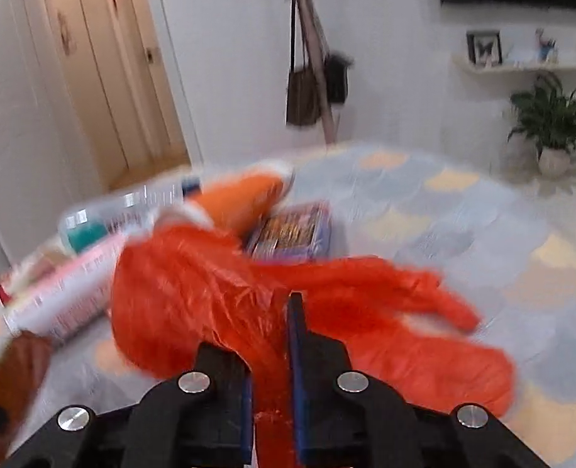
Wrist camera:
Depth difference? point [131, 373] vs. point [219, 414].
16.8 cm

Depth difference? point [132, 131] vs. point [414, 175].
281.3 cm

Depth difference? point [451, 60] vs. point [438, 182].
126.2 cm

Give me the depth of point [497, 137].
181.5 cm

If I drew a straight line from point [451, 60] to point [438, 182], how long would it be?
162.2 cm

